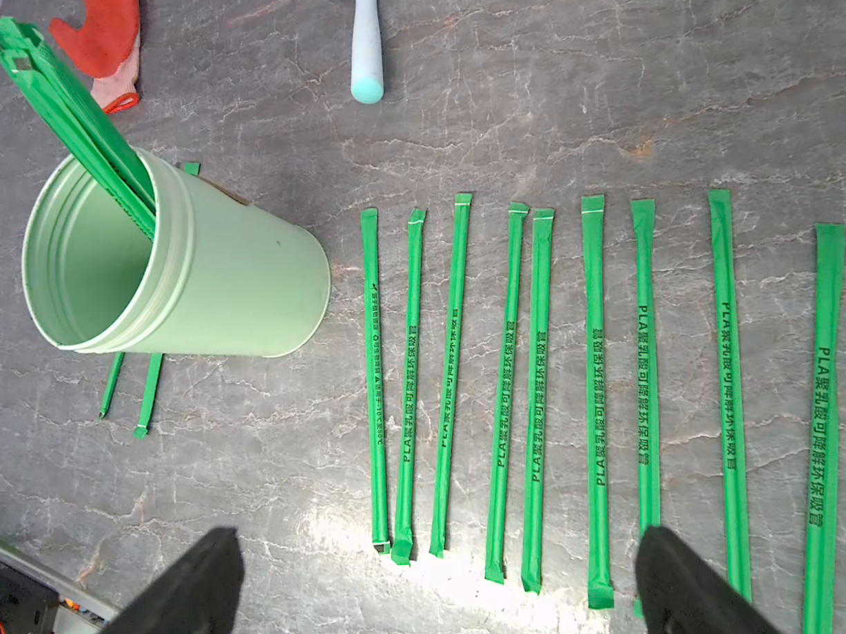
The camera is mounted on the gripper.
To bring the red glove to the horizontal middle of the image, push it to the right.
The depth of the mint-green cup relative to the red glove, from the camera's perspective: closer.
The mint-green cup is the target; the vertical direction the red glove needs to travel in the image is down.
